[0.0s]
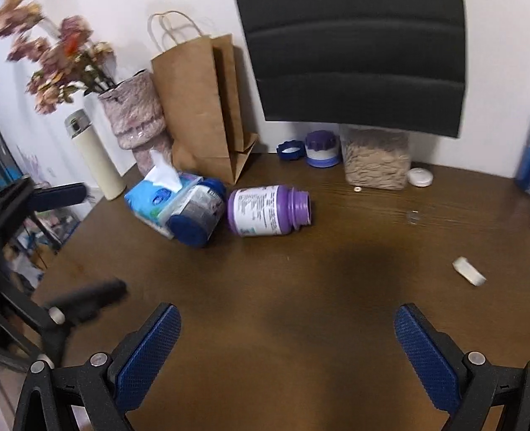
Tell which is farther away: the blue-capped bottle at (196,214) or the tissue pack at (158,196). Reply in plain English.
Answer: That would be the tissue pack.
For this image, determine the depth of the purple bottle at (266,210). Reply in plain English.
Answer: About 0.306m.
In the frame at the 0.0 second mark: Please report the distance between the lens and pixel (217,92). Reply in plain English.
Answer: About 0.375m.
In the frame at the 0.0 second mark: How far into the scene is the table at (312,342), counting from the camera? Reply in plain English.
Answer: 0.231m, roughly.
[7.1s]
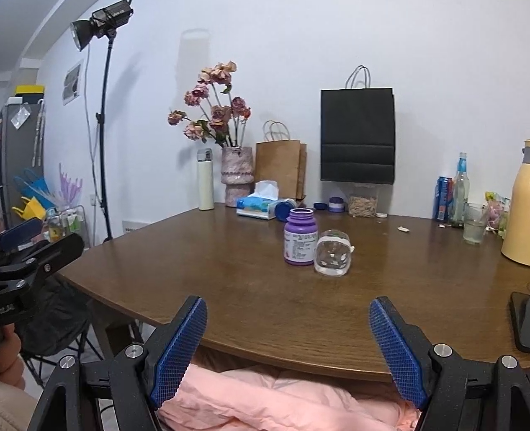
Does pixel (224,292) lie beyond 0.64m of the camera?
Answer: Nope.
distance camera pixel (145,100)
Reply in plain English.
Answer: Maybe 1.225m.
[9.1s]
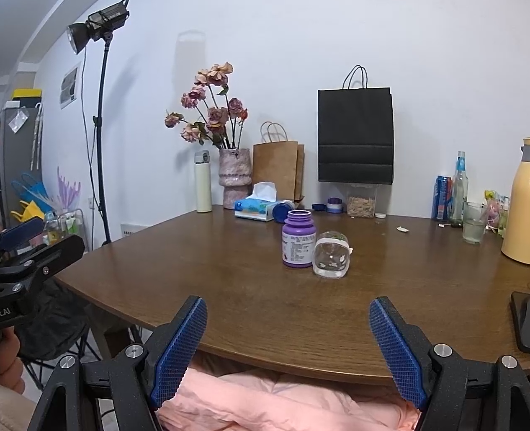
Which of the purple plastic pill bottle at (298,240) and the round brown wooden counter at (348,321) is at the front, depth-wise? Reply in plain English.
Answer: The round brown wooden counter sits closer.
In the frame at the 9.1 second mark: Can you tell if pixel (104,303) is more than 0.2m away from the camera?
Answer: Yep.
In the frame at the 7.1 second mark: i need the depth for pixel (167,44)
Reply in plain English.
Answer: Maybe 1.105m.
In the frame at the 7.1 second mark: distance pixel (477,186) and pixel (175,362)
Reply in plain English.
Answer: 1.077m
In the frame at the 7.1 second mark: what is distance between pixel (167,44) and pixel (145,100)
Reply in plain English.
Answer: I'd say 0.338m.
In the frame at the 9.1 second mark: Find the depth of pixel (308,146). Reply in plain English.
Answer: 0.957m.
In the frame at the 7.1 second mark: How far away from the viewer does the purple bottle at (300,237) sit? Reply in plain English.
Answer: Somewhere near 0.460m.
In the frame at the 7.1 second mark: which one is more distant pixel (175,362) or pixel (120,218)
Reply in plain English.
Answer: That's pixel (120,218).
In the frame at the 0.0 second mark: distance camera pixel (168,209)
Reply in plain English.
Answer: Approximately 0.367m.
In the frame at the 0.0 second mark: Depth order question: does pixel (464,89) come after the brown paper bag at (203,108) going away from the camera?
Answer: Nope.
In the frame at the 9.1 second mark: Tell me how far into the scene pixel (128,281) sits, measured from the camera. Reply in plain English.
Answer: It's roughly 0.414m from the lens.
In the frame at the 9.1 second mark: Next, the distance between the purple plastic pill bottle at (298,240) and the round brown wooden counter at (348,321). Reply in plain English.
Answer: Straight line: 0.189m.
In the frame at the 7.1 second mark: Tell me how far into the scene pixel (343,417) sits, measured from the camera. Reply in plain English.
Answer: About 0.182m from the camera.
